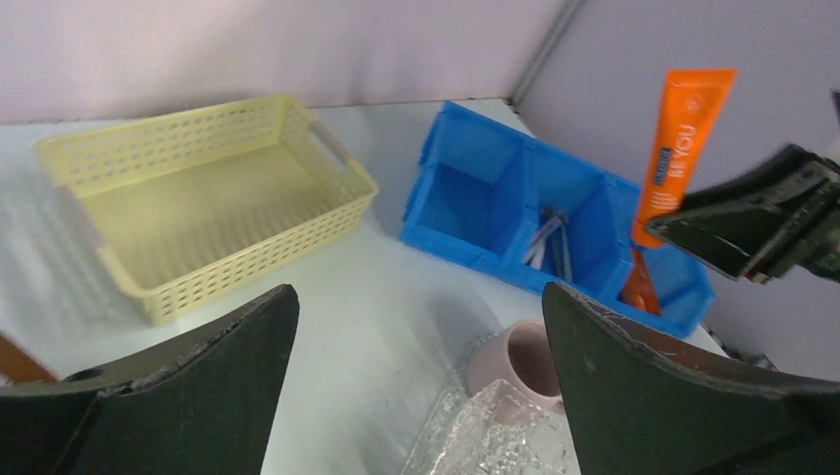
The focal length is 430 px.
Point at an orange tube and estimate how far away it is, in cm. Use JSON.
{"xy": [695, 91], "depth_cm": 30.3}
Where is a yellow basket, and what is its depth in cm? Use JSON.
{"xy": [208, 188], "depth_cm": 54.7}
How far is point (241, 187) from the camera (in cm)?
56.6
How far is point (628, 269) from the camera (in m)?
0.587
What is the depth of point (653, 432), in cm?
7.8
